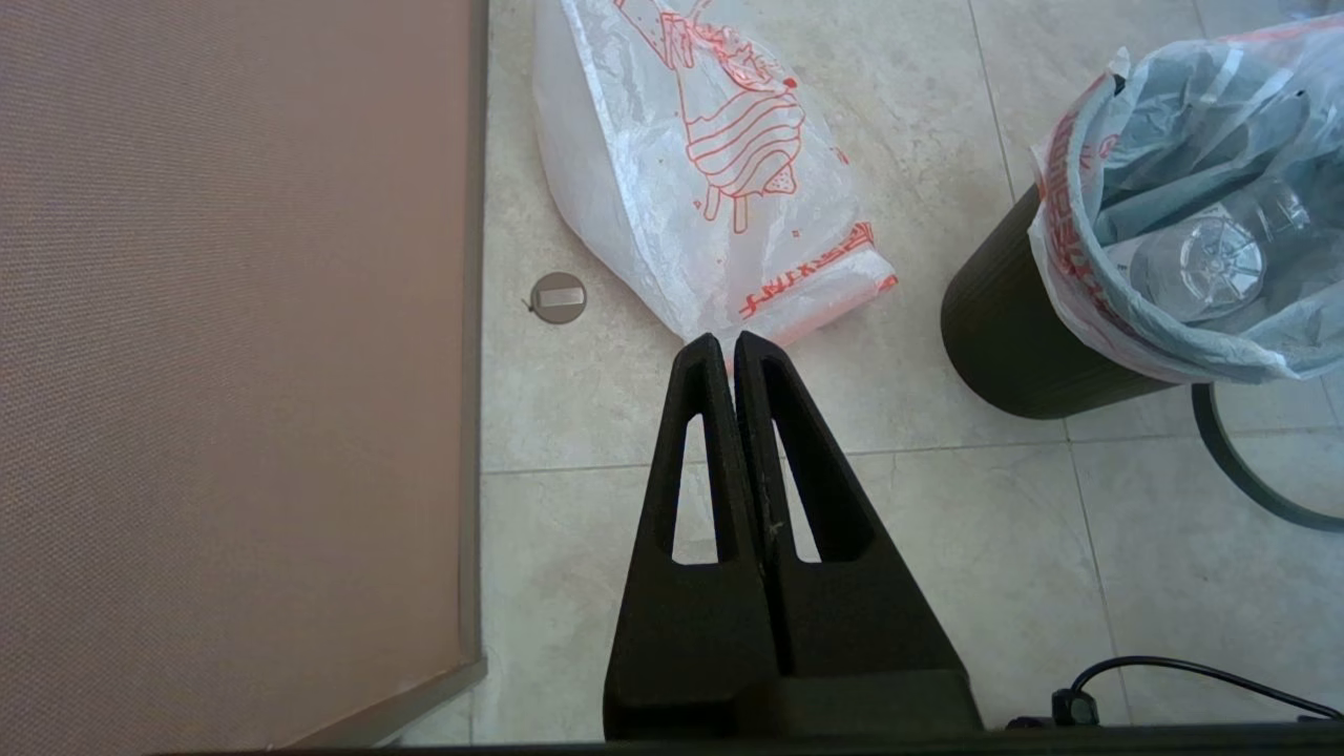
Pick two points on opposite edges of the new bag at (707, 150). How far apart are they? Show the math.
True size ≈ 29.8 cm
Edge pixels: (565, 221), (816, 96)
Size in pixels = √((816 − 565)² + (221 − 96)²) = 280 px
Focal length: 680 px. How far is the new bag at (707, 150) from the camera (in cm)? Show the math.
Distance from the camera = focal length × true size ÷ size in pixels = 680 × 29.8 ÷ 280 = 72.4 cm
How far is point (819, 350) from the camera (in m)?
0.725
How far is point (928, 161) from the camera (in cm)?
82.1
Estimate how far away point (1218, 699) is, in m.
0.648
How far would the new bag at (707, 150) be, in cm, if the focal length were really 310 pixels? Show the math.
Distance from the camera = focal length × true size ÷ size in pixels = 310 × 29.8 ÷ 280 = 33.0 cm
